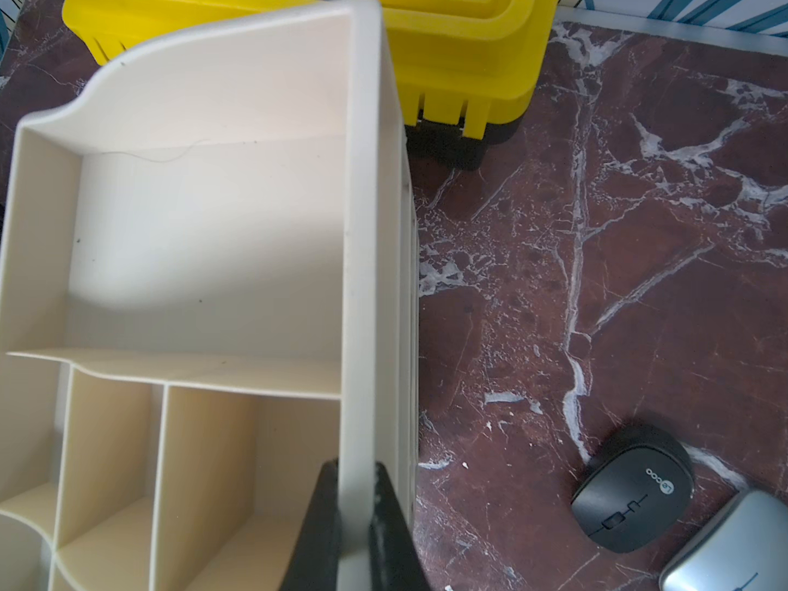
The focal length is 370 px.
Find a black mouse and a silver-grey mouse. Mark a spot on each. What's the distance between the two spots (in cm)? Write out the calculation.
Black mouse: pixel (634, 495), depth ≈ 28.5 cm
Silver-grey mouse: pixel (741, 549), depth ≈ 27.4 cm
Gap in the image plane ≈ 7.8 cm
Depth gap = 28.5 - 27.4 = 1.1 cm
Distance = sqrt(gap in the image plane^2 + depth gap^2) = sqrt(7.8^2 + 1.1^2) = 7.9 cm
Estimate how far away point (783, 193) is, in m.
0.307
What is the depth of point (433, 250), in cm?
36.3
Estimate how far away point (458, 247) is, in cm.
35.9
